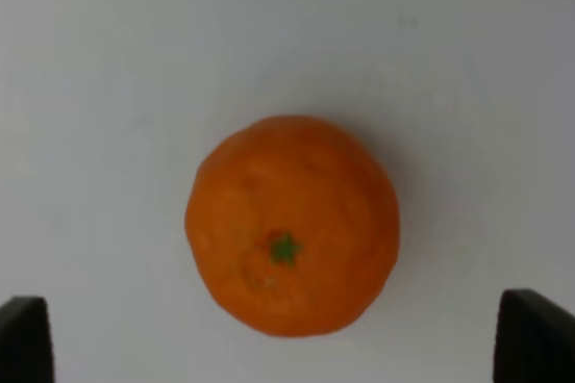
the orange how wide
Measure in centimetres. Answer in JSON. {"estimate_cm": 6.9}
